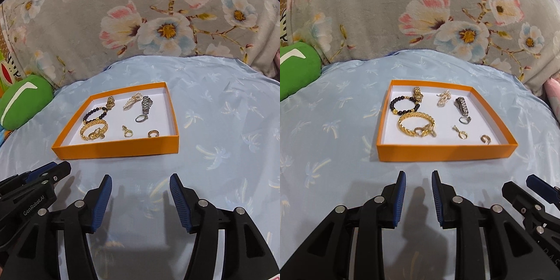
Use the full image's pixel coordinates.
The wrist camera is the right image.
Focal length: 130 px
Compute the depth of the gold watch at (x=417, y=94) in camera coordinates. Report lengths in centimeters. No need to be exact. around 28 cm
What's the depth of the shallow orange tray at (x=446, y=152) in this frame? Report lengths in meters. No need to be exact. around 0.16 m
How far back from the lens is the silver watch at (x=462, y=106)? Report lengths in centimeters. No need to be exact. around 26 cm
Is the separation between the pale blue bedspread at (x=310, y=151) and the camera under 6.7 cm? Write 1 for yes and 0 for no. 0
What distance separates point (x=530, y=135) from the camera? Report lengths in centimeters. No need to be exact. around 24 cm
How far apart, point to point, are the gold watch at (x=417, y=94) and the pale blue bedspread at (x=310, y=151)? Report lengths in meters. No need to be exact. around 0.24 m
